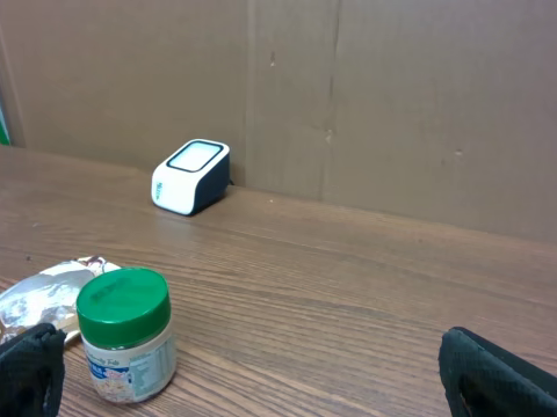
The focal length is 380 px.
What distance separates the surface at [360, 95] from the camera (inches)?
22.5 inches
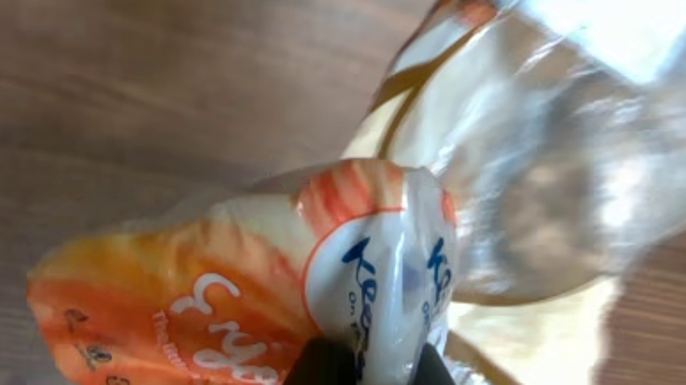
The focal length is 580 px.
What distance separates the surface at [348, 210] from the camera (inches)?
3.2 inches
